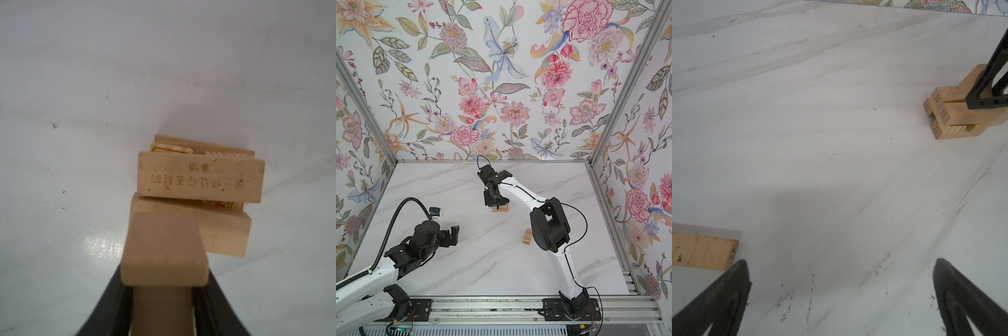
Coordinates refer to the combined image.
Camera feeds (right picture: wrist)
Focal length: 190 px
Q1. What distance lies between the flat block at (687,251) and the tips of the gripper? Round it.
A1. The flat block at (687,251) is 16 centimeters away.

